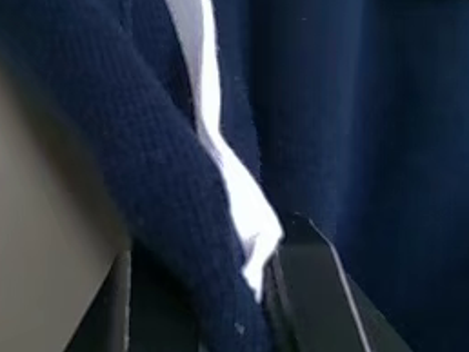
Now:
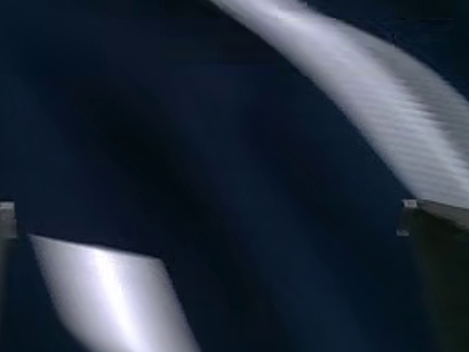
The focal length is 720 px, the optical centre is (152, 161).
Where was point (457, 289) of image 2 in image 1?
on the gripper
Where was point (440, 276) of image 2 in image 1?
on the gripper
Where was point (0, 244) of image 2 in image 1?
on the gripper
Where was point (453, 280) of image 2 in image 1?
on the gripper
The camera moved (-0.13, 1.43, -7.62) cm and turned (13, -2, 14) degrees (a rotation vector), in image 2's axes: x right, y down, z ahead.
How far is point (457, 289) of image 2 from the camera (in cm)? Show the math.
In image 1: it moves with the camera, so can't triangulate
Estimated depth: about 8.6 cm
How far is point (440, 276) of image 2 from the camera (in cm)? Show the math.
In image 1: it moves with the camera, so can't triangulate
Estimated depth: about 9.1 cm
